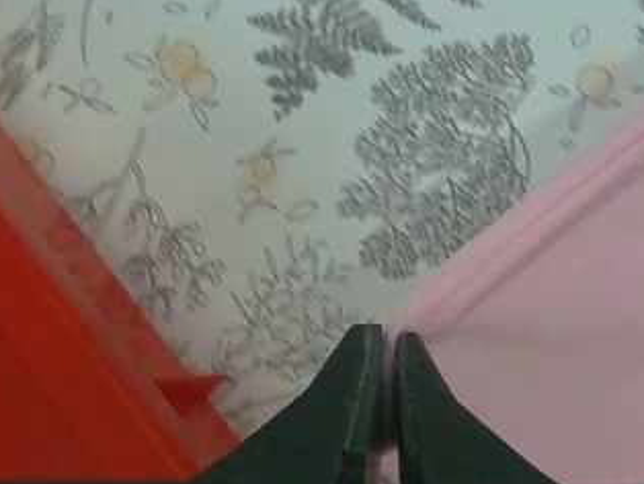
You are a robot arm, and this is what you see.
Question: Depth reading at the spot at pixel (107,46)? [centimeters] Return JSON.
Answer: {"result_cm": 25.5}

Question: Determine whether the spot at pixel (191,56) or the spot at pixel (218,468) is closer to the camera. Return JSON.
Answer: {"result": "spot at pixel (218,468)"}

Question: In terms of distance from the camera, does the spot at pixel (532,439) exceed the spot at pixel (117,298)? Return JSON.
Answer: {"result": false}

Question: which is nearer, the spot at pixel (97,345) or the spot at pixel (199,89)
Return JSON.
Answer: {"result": "spot at pixel (97,345)"}

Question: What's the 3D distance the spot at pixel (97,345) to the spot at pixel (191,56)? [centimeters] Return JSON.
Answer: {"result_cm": 11.9}

